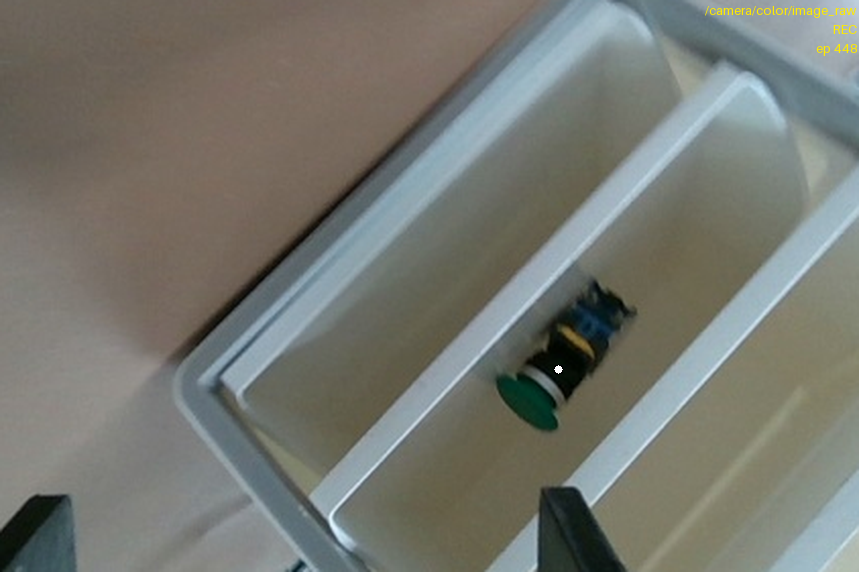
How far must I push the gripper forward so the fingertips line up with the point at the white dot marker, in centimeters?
22.7

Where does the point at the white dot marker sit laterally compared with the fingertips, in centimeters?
right by 10.9

